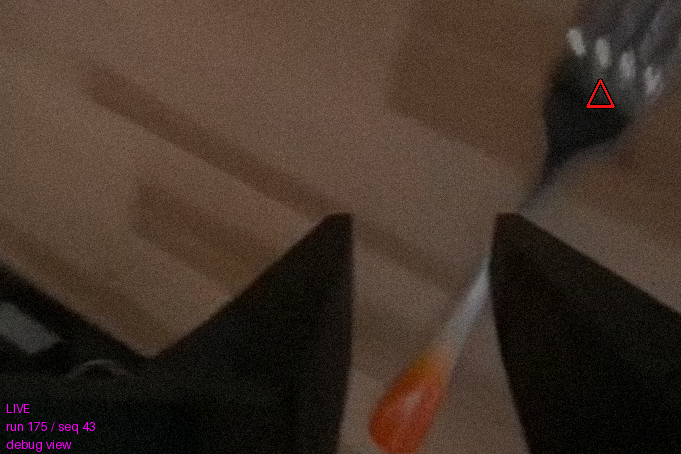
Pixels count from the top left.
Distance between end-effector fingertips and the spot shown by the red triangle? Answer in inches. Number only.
2.7

